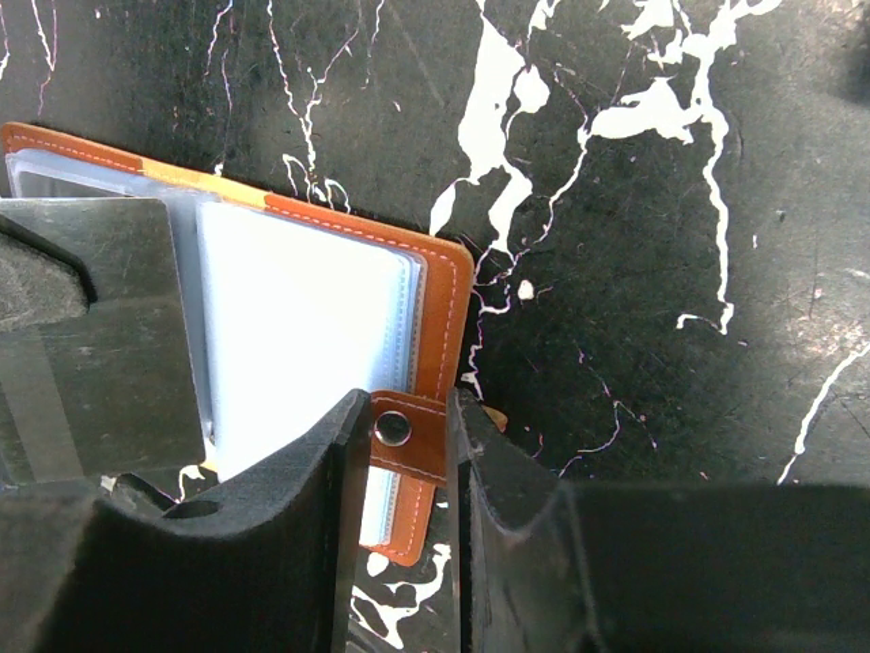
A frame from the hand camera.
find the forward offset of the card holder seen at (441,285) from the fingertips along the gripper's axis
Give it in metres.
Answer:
0.017 metres
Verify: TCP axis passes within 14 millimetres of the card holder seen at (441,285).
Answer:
no
